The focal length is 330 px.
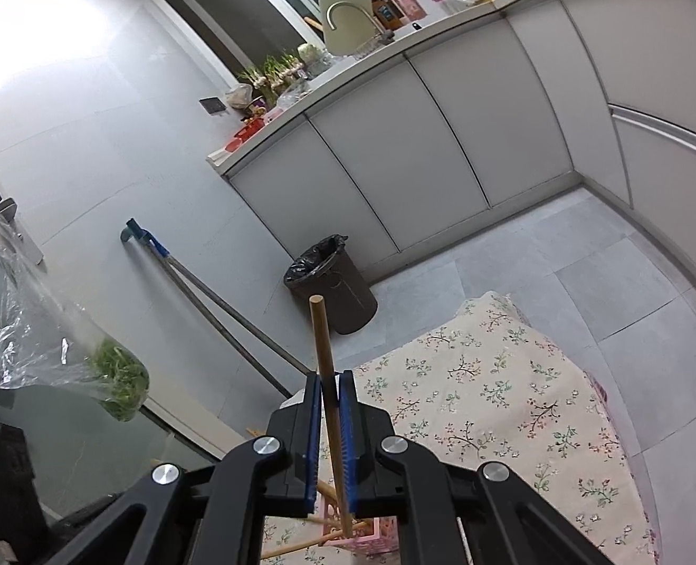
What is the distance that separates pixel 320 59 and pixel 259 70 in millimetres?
339

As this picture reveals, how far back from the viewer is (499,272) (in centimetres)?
99.3

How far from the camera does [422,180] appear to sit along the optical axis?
3.665 ft

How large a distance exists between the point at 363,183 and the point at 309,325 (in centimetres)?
57.7

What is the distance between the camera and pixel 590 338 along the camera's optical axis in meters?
0.614

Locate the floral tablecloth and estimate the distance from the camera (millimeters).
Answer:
(494, 402), 392 millimeters

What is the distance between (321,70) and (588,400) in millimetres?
1684

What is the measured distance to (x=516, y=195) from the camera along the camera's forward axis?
1.097m

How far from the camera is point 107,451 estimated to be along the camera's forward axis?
1.193 ft

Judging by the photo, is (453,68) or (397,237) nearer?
(453,68)

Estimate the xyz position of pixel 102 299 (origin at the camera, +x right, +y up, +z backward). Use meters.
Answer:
(-0.536, -0.030, -0.563)

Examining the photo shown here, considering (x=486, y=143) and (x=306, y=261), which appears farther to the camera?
(x=306, y=261)

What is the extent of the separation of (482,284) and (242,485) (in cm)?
105.3

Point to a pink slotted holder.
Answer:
[381, 531]

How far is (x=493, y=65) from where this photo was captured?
0.832 m

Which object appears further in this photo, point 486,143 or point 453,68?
point 486,143

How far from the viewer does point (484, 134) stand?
985mm

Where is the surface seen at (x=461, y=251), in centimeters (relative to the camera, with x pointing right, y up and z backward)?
(44.1, 12.2, -121.0)

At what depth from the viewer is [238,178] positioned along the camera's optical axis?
1172mm
